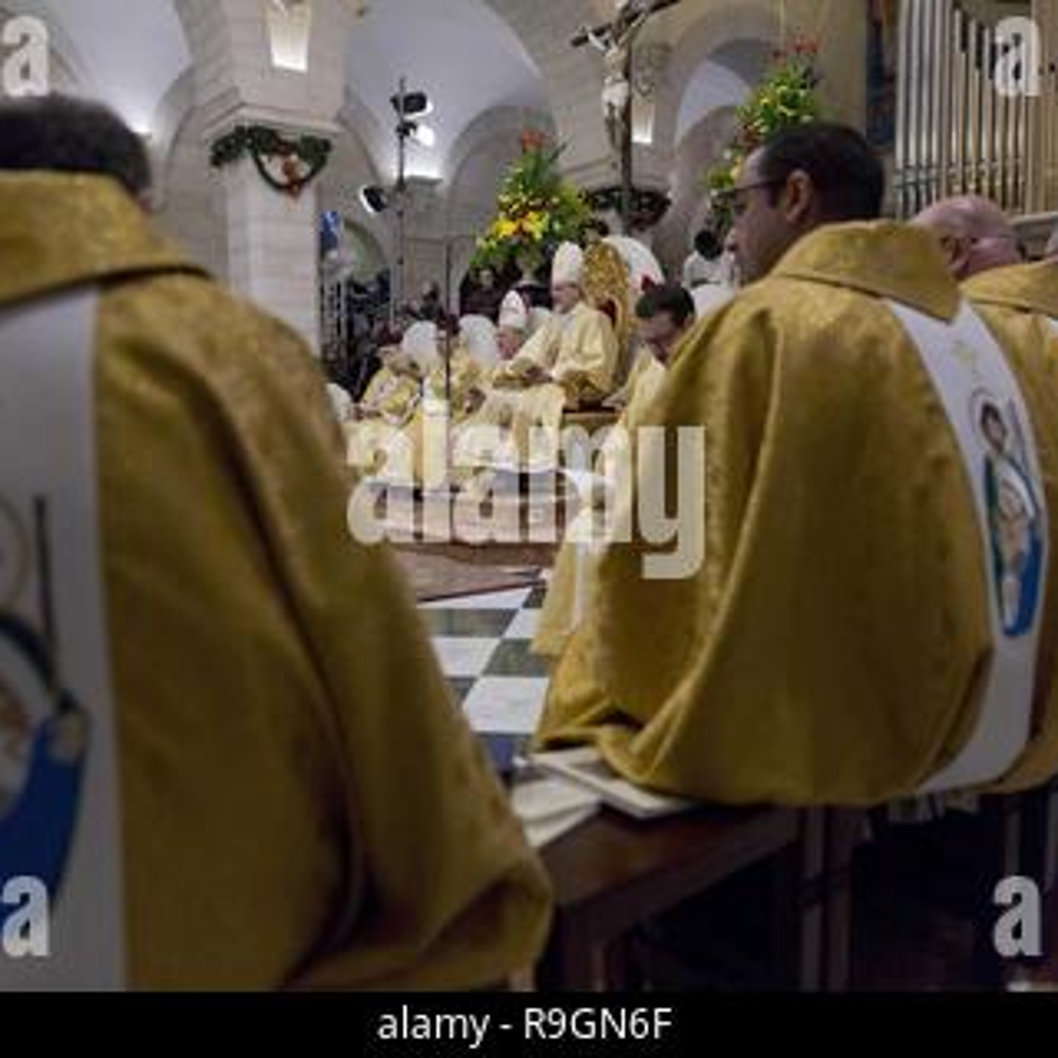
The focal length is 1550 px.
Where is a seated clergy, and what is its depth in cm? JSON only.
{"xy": [838, 527], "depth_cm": 209.4}
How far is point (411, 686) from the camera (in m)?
1.665
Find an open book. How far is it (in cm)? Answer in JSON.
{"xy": [610, 785], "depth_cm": 207.2}
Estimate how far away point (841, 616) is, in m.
2.096
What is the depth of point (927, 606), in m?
2.072
